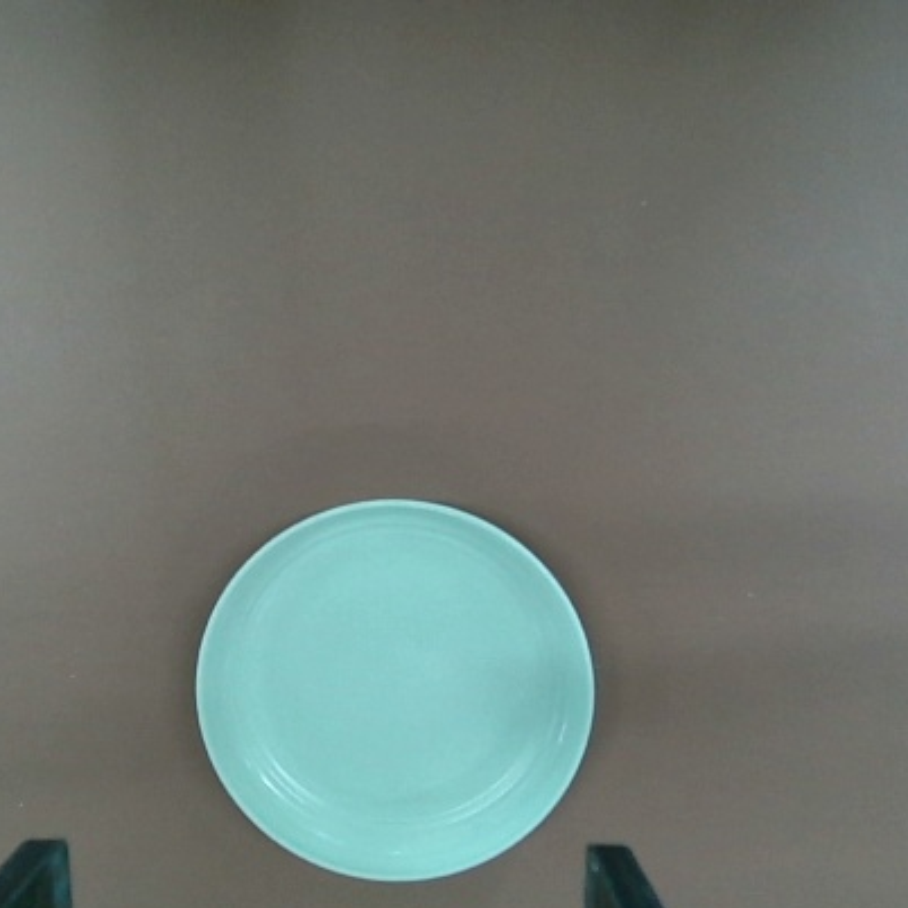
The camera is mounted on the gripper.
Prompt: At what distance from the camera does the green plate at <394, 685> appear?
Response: Around 456 mm.

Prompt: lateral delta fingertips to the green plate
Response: Should be 13 mm to the right.

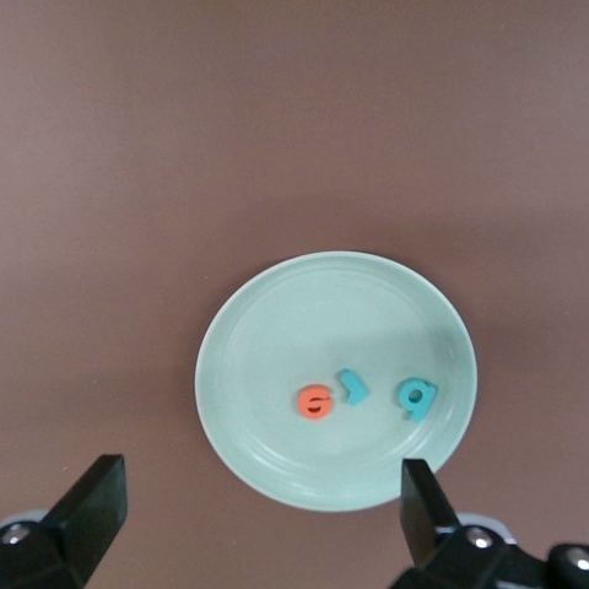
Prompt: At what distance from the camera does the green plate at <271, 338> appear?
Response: Around 353 mm.

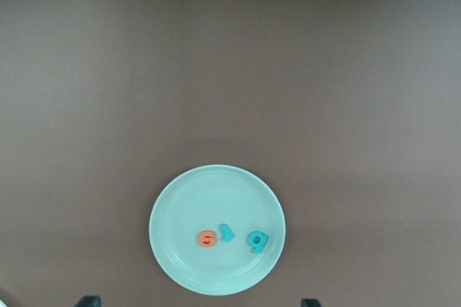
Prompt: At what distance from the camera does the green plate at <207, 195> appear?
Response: Around 510 mm.

